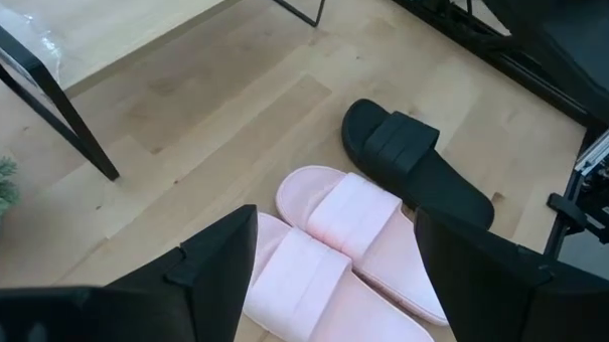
Query: How far laterally do the gripper fingers have to travel to be aligned with the wide strap at pixel (x=351, y=215)?
Result: Right 0.034 m.
Query: In this wrist-cam shot, is the dark bumpy slide at pixel (x=390, y=141) on the left or the right side of the fingers?
Result: Right.
Query: How far ahead, along the approach direction, is the wide strap at pixel (x=351, y=215) from the gripper fingers?
Result: 0.218 m.
